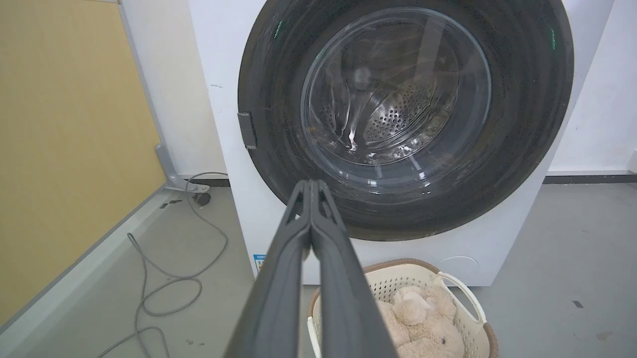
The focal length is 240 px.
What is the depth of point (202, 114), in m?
0.955
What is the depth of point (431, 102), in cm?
43.0
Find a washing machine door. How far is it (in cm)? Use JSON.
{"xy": [523, 124], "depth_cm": 36.0}
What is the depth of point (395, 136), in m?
0.468
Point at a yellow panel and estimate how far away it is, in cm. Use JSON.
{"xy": [65, 139], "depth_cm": 64.2}
